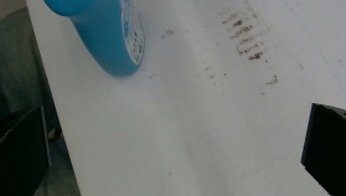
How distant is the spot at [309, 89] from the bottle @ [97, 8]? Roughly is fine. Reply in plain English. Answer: Around 23 centimeters, point to point.
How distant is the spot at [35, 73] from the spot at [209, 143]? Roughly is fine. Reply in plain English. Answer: Around 33 centimeters, point to point.
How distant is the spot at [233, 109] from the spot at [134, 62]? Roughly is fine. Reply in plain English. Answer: Around 12 centimeters, point to point.
